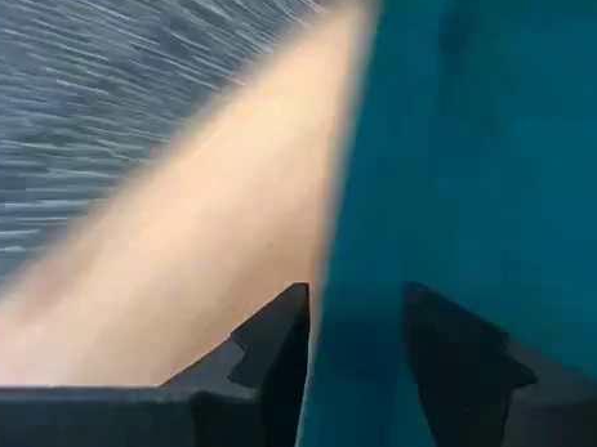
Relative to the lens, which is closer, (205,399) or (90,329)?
(205,399)

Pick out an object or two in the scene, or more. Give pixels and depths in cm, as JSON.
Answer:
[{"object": "placemat", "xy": [58, 110], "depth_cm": 12.2}]

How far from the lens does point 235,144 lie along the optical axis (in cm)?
12.5

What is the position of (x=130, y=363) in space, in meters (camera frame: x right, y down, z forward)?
(-0.046, 0.039, 0.116)

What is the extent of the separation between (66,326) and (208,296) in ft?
0.127

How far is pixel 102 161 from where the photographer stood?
122mm

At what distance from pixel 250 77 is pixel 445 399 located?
0.334 feet

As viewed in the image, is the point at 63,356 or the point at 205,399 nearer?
the point at 205,399

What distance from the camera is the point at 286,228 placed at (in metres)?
0.121

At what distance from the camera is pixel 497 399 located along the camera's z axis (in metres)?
0.059

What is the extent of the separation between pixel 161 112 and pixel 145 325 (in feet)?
0.201

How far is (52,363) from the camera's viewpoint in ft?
0.375

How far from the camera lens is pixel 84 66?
0.405 ft

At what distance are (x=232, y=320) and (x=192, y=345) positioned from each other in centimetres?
1.3

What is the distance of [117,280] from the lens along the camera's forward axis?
119mm

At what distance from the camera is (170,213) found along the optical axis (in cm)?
12.2

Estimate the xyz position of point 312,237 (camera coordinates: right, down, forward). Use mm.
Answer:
(4, 4, 120)
